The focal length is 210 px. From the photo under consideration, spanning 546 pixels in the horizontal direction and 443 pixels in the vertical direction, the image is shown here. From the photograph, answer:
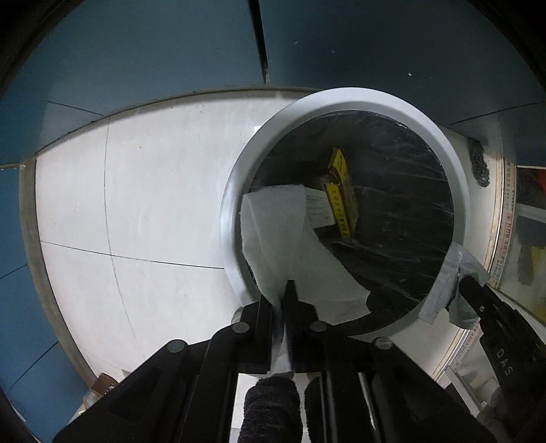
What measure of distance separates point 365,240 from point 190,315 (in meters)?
0.434

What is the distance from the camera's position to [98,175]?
15.37 inches

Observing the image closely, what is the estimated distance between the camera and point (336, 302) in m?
0.125

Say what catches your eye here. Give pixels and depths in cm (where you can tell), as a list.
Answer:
- silver printed sachet [444, 290]
- white tissue [283, 235]: 13.2 cm
- white box [319, 208]
- yellow box [341, 194]: 26.0 cm

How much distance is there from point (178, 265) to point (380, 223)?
0.415 meters

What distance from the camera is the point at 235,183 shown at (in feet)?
0.498

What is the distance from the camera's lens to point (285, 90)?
33.7 cm

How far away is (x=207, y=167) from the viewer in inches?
15.19

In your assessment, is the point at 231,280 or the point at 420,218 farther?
the point at 420,218

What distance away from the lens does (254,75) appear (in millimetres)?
237

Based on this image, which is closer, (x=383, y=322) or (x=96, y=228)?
(x=383, y=322)

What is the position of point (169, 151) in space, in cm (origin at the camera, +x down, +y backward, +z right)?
(-17.1, -37.8, -22.0)

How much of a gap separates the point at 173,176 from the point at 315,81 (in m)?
0.324

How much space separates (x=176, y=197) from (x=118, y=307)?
41.4 cm

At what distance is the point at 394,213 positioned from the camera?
26.0cm

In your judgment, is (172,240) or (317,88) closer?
(317,88)

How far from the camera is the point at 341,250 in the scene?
329 mm

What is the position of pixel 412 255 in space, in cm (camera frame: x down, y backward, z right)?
(2.8, -22.4, 17.3)
